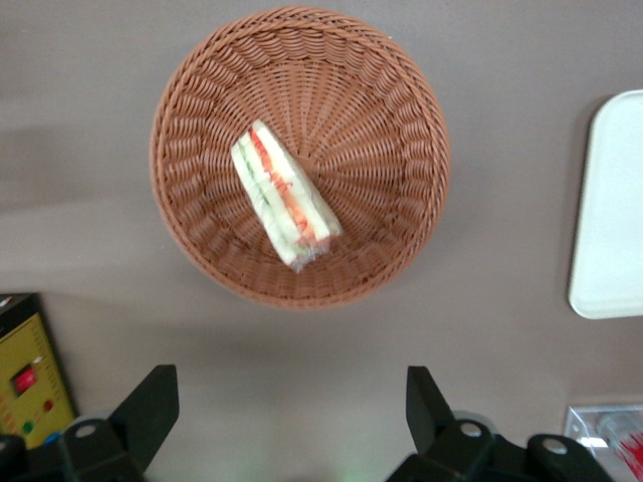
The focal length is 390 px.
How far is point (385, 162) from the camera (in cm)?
41.5
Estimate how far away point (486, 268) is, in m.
0.473
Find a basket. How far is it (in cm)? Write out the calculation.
Location: (192, 121)
Edge pixels: (200, 43), (399, 272)
Apparent size = √((399 - 200)² + (272 - 43)²) = 303 px
Actual size ≈ 28.9 cm
Distance from the camera = focal length × actual size / apparent size = 390 × 28.9 / 303 = 37.2 cm
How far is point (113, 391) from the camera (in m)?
0.542
